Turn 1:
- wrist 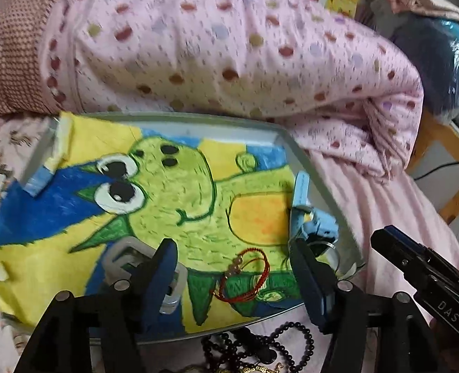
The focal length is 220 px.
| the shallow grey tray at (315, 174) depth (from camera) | 11 inches |
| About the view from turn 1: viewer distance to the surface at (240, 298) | 7 inches |
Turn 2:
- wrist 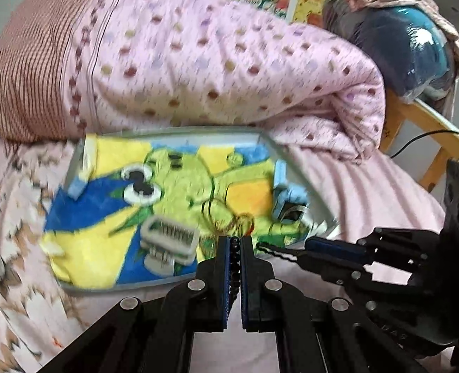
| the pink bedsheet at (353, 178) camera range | 16 inches |
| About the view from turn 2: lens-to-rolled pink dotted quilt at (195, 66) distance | 11 inches |
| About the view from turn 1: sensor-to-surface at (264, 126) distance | 13 inches |
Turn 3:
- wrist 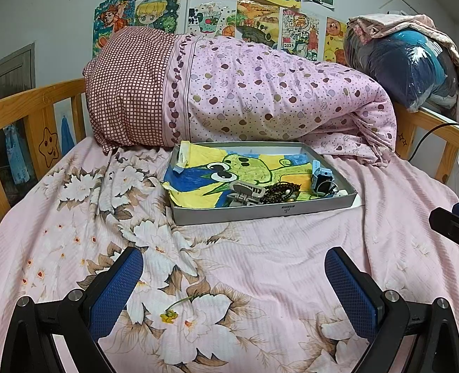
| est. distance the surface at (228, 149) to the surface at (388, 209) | 16 inches |
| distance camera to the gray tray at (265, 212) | 13 inches |
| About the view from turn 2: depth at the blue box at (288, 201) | 10 inches |
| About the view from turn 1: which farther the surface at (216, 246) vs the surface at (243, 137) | the surface at (243, 137) |
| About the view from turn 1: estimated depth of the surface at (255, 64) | 9 inches |
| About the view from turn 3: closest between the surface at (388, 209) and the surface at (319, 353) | the surface at (319, 353) |
